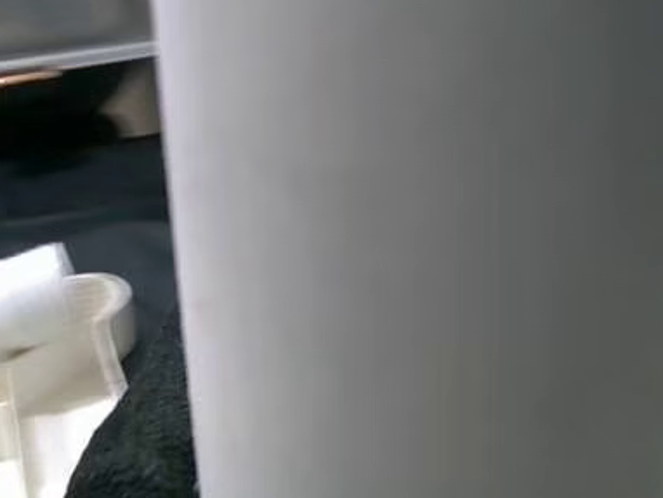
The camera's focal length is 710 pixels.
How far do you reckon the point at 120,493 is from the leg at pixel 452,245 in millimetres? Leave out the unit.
38
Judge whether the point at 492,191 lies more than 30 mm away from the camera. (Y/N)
Y
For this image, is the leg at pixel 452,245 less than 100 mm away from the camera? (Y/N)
Y
